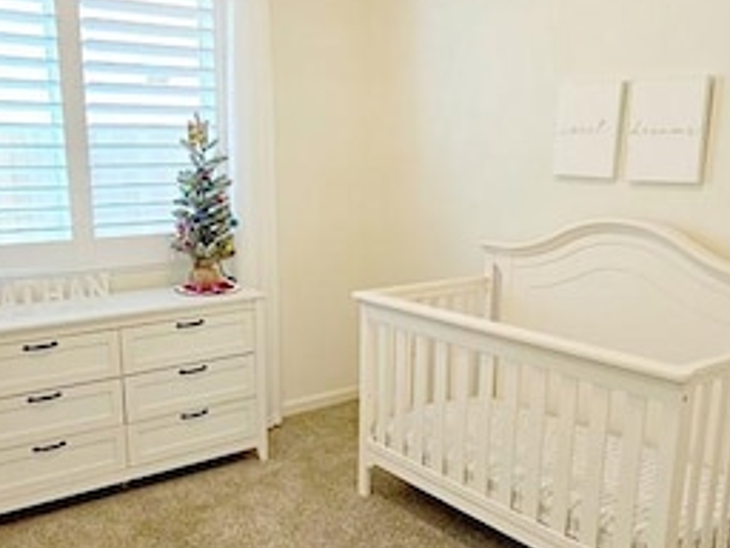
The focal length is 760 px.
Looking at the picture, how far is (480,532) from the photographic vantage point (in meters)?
2.63

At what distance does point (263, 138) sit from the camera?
133 inches

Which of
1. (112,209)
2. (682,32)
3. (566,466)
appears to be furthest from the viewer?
(112,209)

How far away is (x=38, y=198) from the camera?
116 inches

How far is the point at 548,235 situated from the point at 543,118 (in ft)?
1.48

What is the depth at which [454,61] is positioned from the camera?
344 centimetres

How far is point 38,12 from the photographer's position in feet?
9.48

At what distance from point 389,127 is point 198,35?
3.34 feet

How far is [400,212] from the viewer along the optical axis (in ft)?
12.5

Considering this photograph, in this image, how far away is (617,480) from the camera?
2.15 meters

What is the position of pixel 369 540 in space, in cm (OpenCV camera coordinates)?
(1, 93, 255)

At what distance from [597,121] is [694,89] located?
356 mm

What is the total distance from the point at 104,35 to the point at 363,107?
133 centimetres

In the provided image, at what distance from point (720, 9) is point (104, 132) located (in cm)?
223

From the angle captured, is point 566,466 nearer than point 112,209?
Yes

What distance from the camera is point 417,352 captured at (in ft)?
8.67

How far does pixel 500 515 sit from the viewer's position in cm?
233

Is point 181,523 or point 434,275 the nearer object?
point 181,523

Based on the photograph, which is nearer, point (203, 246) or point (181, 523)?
point (181, 523)

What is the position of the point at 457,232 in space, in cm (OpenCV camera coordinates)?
(41, -17, 350)

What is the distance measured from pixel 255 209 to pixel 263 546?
149 cm

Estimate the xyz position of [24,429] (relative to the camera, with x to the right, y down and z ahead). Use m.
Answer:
(-1.21, 0.56, 2.58)

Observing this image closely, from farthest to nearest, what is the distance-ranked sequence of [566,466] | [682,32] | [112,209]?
[112,209] → [682,32] → [566,466]
